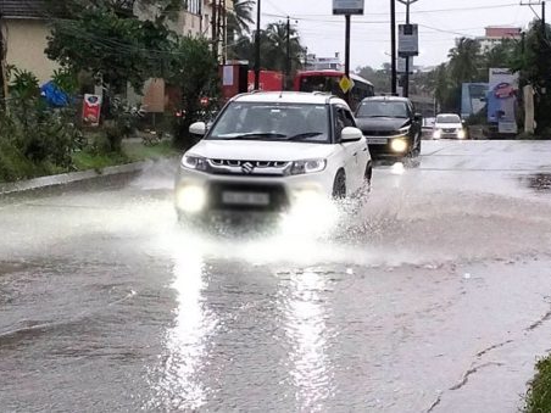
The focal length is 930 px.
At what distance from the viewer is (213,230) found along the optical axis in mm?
10659

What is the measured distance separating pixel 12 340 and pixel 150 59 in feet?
95.8

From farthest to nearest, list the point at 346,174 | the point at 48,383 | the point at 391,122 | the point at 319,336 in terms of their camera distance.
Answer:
the point at 391,122 → the point at 346,174 → the point at 319,336 → the point at 48,383

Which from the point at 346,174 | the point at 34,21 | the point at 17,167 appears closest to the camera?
the point at 346,174

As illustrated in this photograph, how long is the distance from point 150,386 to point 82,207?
849 cm

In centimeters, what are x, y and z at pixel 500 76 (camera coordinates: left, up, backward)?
(-1712, 993, -7146)

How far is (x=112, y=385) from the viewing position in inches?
210

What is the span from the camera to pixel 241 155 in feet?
34.0

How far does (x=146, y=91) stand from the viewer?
150 ft

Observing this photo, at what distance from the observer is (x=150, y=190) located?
16.3 metres

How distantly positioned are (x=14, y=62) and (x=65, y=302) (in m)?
32.1

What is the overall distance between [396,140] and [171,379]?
779 inches

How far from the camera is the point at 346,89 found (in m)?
40.6

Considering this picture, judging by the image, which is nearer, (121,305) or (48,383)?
(48,383)

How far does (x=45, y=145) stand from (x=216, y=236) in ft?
25.0

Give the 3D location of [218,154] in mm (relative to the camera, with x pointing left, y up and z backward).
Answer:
(638, 590, -10496)

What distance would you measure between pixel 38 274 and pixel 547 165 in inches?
694

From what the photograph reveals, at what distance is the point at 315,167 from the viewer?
1054 centimetres

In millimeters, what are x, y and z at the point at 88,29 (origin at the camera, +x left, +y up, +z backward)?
(6665, 6297, -33110)

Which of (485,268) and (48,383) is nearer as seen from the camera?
(48,383)

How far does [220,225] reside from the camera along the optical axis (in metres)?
10.7

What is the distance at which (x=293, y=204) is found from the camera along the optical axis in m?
10.3

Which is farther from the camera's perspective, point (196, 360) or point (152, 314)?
point (152, 314)
